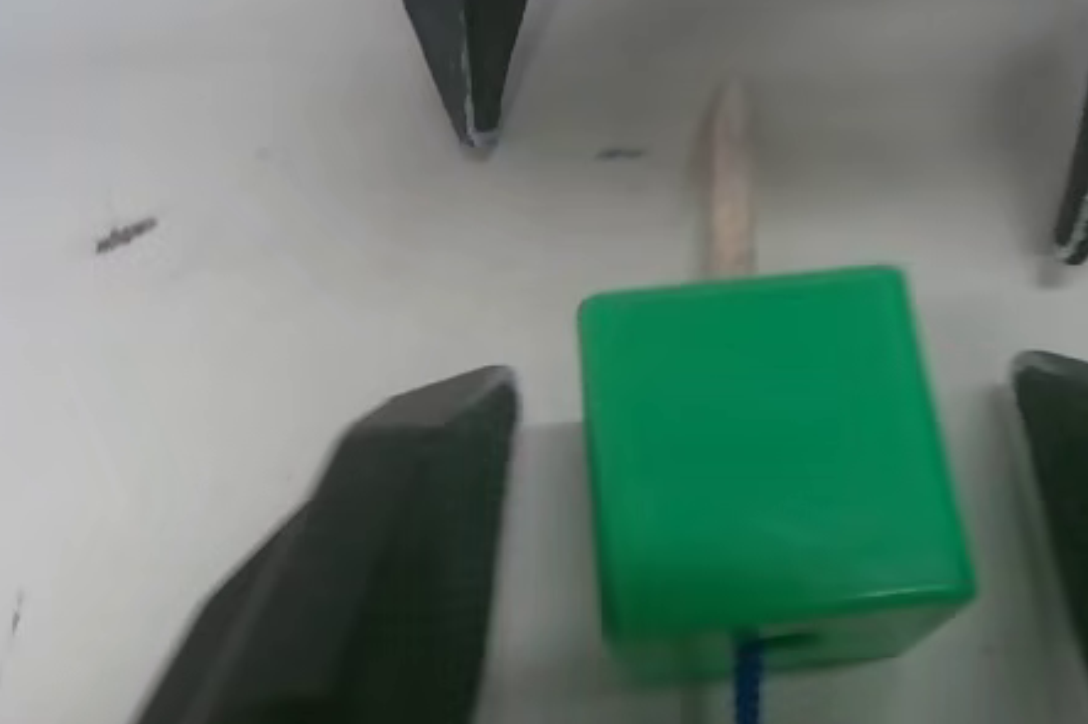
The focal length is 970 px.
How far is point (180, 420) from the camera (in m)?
0.108
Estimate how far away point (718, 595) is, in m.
0.075
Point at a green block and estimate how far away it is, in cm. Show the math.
Pixel: (767, 447)
Edges: (596, 493), (942, 453)
Apparent size = sqrt((942 - 596)**2 + (493 - 453)**2) = 348 px
Real size ~ 2.9 cm
Depth = focal length * real size / apparent size = 970 * 2.9 / 348 = 8.1 cm
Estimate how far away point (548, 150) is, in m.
0.125
